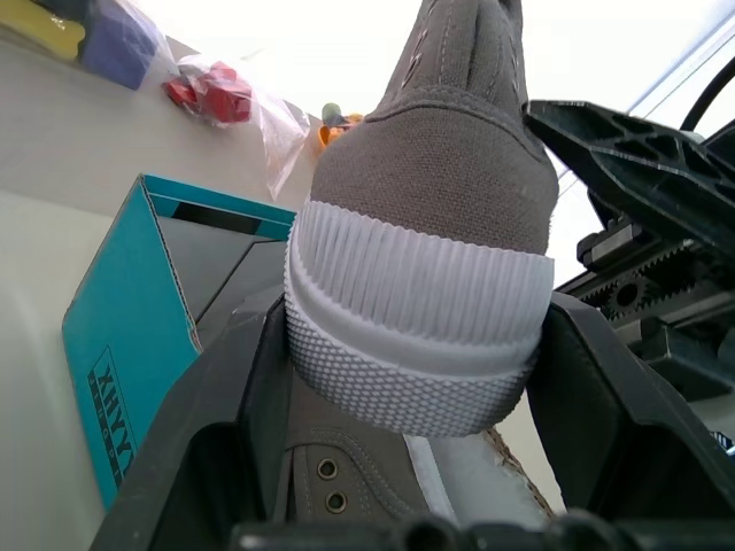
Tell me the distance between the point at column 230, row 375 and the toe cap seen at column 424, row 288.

32 millimeters

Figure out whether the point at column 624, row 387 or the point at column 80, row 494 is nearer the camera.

The point at column 624, row 387

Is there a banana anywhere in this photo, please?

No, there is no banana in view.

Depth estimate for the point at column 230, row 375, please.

68 millimeters

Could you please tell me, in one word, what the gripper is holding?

Shoe

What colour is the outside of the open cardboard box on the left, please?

Teal blue

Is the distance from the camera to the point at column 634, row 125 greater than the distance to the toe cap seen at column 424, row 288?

Yes

